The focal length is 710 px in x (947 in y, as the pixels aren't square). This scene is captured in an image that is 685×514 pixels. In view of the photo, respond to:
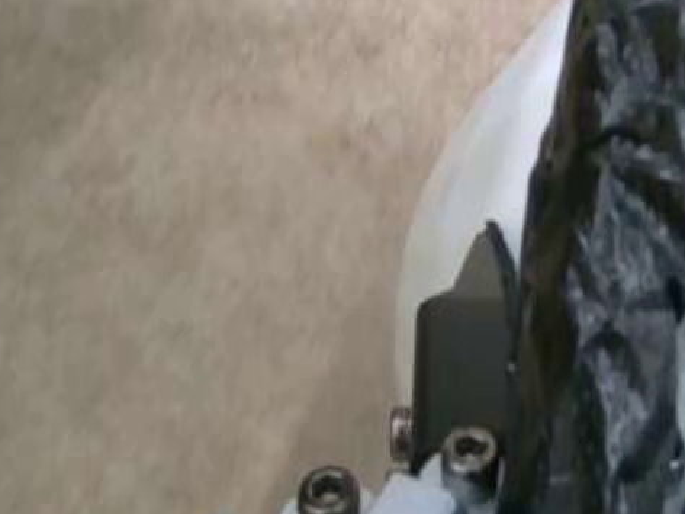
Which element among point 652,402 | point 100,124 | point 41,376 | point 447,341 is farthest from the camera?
point 100,124

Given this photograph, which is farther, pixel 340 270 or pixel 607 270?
pixel 340 270

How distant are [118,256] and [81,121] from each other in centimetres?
6.4

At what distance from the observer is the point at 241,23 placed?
0.47 meters

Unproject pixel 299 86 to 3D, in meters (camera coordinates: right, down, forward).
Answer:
(-0.025, -0.082, 0.469)

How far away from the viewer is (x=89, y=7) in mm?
450

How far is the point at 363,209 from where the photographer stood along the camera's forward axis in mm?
459

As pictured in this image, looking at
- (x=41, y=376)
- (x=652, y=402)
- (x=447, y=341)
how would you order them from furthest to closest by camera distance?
(x=41, y=376)
(x=447, y=341)
(x=652, y=402)

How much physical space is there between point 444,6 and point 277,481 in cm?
28.1

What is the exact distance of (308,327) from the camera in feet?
1.42

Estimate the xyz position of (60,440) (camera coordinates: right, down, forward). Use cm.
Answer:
(-14.4, 7.2, 39.2)

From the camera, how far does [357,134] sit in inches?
18.55

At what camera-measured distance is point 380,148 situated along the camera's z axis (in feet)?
1.55

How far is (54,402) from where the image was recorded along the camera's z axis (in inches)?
15.57

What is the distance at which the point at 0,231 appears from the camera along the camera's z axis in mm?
410

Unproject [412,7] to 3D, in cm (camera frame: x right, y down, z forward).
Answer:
(5.2, -13.3, 50.9)

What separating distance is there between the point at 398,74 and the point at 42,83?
0.711 ft

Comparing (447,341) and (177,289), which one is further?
(177,289)

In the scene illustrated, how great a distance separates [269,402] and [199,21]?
0.610ft

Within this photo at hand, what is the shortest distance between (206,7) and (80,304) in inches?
6.29

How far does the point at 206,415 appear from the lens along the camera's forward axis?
410mm

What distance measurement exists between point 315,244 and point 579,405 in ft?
1.23

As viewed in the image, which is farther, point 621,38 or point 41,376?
point 41,376
